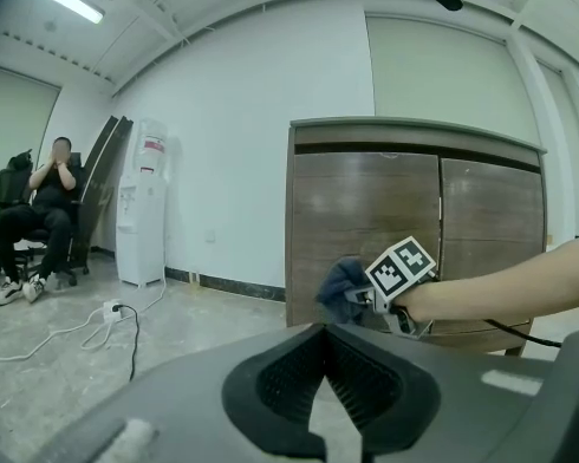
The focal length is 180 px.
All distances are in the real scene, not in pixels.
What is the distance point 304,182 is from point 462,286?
0.380 meters

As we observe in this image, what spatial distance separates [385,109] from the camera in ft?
3.038

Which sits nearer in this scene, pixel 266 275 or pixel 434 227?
pixel 434 227

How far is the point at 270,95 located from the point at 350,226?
44.84 inches

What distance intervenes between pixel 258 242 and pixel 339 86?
1077mm

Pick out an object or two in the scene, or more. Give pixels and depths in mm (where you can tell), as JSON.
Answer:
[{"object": "white water dispenser", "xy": [141, 206]}, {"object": "office chair", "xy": [14, 184]}, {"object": "locker", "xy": [365, 206], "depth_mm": 371}, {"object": "cloth", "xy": [343, 286], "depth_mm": 362}]

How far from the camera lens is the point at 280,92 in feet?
3.301

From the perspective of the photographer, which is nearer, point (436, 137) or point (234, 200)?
point (436, 137)

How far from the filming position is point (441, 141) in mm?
308

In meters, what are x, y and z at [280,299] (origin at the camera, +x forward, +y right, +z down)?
(1.021, -0.059, 0.404)

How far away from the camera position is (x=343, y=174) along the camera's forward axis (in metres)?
0.390

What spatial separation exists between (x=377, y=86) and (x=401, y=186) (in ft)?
3.695

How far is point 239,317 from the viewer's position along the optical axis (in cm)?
83.9

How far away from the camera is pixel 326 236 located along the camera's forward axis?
400mm

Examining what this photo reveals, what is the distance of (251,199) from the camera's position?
1.074 metres

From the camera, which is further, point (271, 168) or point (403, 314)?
point (271, 168)

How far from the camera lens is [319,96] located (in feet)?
3.035

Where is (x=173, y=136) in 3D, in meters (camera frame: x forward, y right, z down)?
(1.327, -1.014, -0.806)
